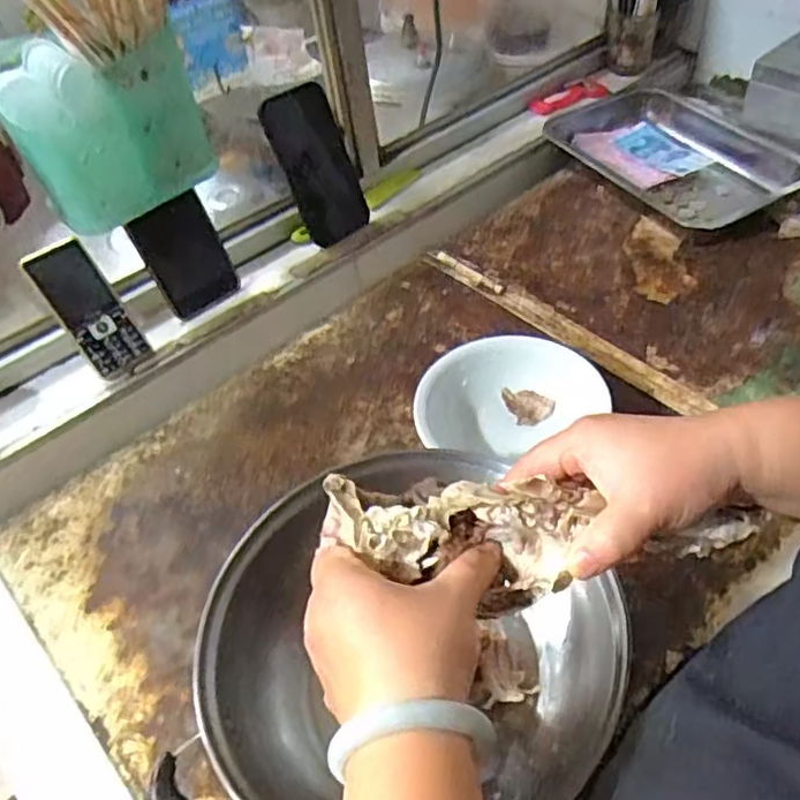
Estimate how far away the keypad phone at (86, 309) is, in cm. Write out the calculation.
Edge pixels: (45, 249), (132, 372)
Actual span parallel to the image plane ≈ 14.2 cm
Apparent span = sqrt((132 - 45)^2 + (372 - 249)^2) = 151 px
Focal length ≈ 710 px
Distance from the camera = focal length * actual span / apparent span = 710 * 14.2 / 151 = 66.8 cm
